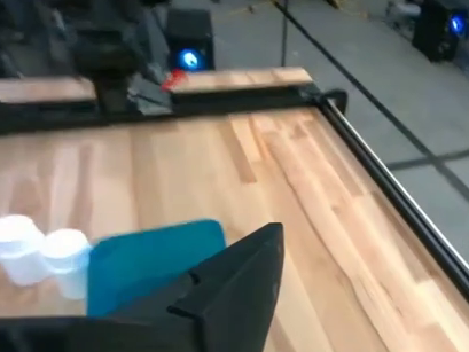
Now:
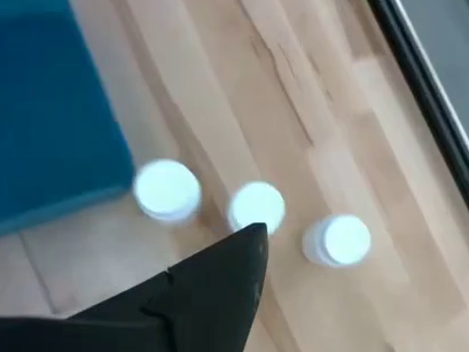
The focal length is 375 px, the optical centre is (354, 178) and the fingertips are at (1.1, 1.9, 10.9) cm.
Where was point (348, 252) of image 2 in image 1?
out of view
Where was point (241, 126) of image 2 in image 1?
[329, 339]
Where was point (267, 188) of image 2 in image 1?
out of view
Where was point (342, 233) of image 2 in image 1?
out of view
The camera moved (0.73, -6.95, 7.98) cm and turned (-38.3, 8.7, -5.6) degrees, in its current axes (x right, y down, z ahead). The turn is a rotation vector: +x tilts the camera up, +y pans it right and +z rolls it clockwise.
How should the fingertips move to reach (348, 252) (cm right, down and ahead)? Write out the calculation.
Same point in image 1: out of view, so can't triangulate
Depth by eye ≈ 27.1 cm
Right of the camera = (x - centre x) * depth / focal length = (348 - 354) * 27.1 / 375 = -0.4 cm
Down from the camera = (y - centre y) * depth / focal length = (252 - 178) * 27.1 / 375 = 5.3 cm
From the fingertips = (right, down, depth) - fingertips = (-0.4, 5.3, 27.1) - (1.1, 1.9, 10.9) = (-1.5, 3.4, 16.2) cm
Would the fingertips close on that exact spot? no
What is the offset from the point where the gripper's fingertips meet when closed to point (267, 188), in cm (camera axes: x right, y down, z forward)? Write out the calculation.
Same point in image 1: out of view, so can't triangulate
Depth by eye ≈ 26.3 cm
Right of the camera = (x - centre x) * depth / focal length = (267 - 354) * 26.3 / 375 = -6.1 cm
Down from the camera = (y - centre y) * depth / focal length = (188 - 178) * 26.3 / 375 = 0.7 cm
From the fingertips = (right, down, depth) - fingertips = (-6.1, 0.7, 26.3) - (1.1, 1.9, 10.9) = (-7.2, -1.2, 15.4) cm
Would the fingertips close on that exact spot? no
